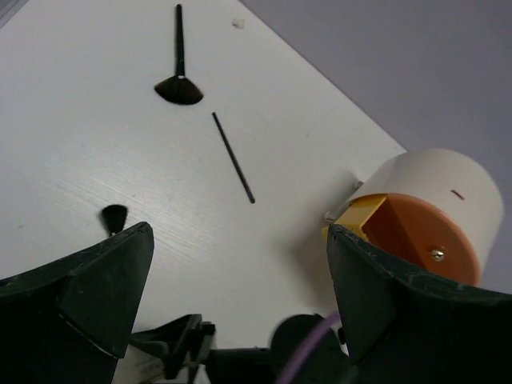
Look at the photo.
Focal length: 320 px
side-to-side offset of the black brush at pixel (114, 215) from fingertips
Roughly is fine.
left 19 cm
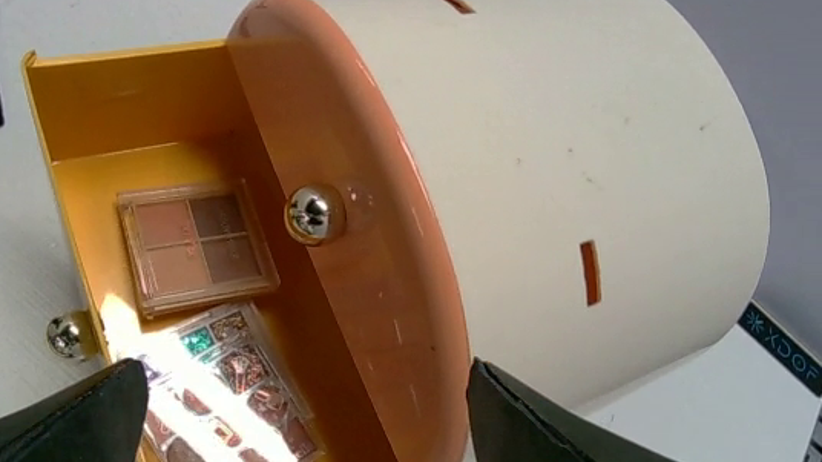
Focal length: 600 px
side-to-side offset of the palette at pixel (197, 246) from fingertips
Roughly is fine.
left 6 cm
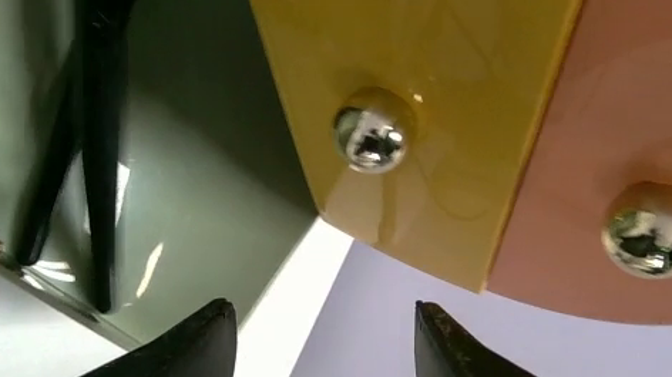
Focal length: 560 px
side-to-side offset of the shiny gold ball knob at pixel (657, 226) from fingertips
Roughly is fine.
right 8 cm
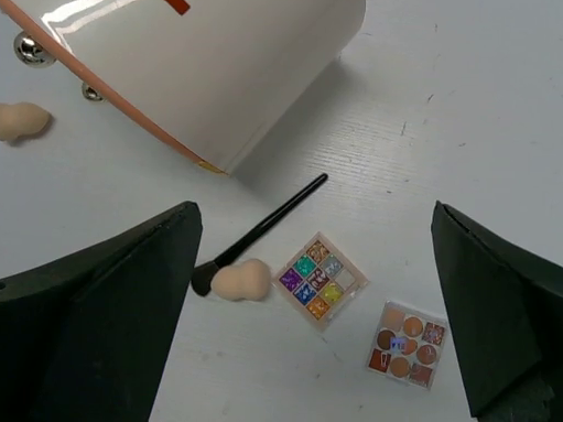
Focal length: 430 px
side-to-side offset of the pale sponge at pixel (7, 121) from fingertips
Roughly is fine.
left 32 cm
